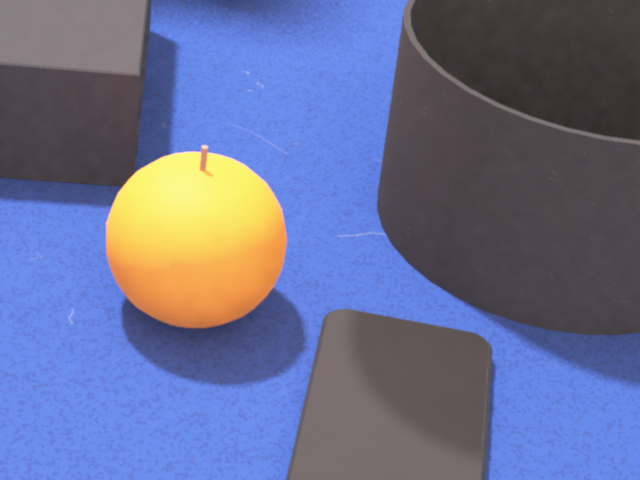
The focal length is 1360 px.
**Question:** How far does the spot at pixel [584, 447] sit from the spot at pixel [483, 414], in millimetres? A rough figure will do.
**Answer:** The spot at pixel [483, 414] and the spot at pixel [584, 447] are 41 mm apart.

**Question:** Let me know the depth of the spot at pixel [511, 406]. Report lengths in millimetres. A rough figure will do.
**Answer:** From the look of it, the spot at pixel [511, 406] is 527 mm from the camera.

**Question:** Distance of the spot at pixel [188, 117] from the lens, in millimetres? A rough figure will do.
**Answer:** The spot at pixel [188, 117] has a depth from the camera of 678 mm.

